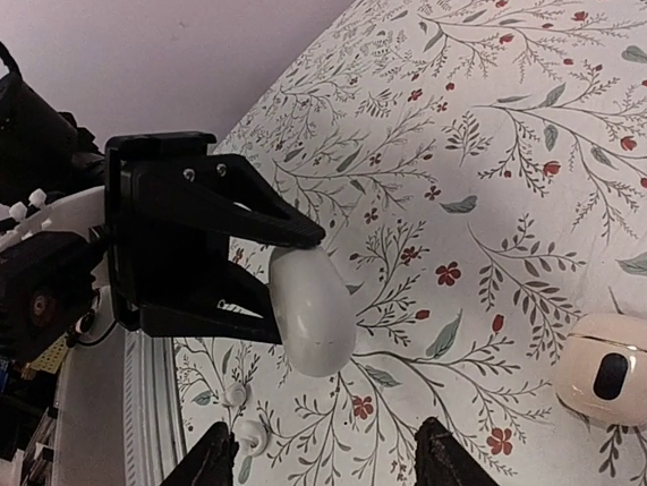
**Question:** What's the depth of the point at (206, 343) in this frame?
**Answer:** roughly 37.2cm

**Question:** Is the distance from the camera to the point at (509, 391) smaller than the distance from the camera to the point at (30, 290)? Reply YES or NO.
**Answer:** NO

**Question:** Guess how far the point at (149, 247) is from the lens.
**Answer:** roughly 16.5cm

